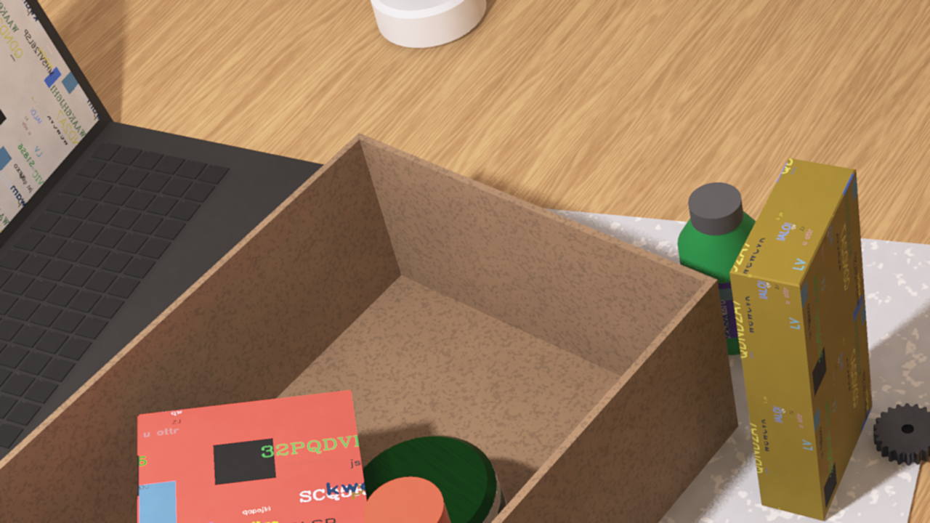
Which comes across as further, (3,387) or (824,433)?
(3,387)

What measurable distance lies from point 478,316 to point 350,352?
0.083 metres

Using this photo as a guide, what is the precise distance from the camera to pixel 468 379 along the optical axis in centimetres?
114.1

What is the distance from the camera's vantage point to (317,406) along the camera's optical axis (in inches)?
40.79

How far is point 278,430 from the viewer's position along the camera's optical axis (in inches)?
40.20

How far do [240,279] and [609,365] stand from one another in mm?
223

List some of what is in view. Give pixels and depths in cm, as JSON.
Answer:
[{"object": "box", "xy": [804, 335], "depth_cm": 91.9}, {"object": "gear", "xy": [903, 434], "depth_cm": 104.1}]

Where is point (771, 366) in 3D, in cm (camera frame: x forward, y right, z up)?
(94.6, 15.4, -5.3)

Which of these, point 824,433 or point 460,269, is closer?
point 824,433

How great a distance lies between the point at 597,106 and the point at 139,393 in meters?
0.410

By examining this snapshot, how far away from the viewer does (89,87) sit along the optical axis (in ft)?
4.480

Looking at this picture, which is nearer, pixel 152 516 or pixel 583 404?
pixel 152 516

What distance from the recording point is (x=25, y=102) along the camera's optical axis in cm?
131.7

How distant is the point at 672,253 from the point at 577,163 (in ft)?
0.378

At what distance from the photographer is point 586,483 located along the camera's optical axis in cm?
96.2

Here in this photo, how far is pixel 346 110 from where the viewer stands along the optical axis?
1359 mm

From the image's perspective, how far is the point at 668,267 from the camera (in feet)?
3.316

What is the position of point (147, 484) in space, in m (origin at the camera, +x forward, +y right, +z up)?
(0.990, -0.166, -0.117)
